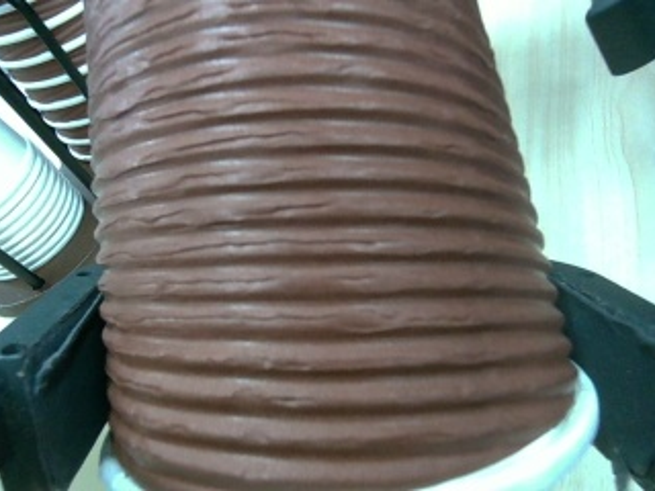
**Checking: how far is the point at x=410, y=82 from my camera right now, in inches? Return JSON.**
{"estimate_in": 2.3}

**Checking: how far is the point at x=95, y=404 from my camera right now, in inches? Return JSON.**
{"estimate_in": 2.8}

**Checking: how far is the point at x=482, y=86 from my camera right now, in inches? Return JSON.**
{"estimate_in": 2.8}

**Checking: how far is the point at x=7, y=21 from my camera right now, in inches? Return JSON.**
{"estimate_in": 8.3}

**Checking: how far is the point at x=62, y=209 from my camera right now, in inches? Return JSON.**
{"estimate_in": 9.5}

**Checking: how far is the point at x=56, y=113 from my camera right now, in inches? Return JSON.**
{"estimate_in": 10.1}

